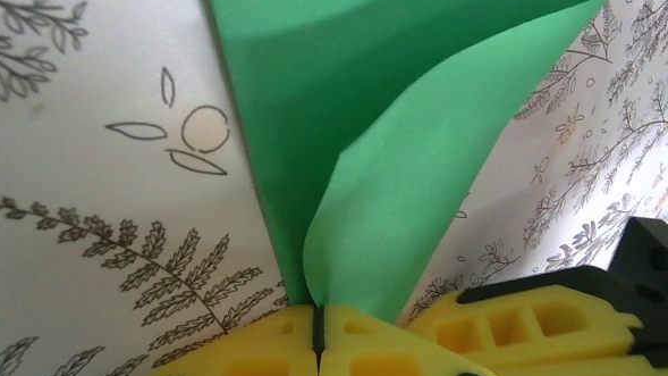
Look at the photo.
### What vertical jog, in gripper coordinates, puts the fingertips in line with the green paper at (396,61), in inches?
2.1 inches up.

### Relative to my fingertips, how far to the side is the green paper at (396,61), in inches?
0.6 inches to the right.

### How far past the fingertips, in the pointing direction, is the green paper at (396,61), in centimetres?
1.2 centimetres.

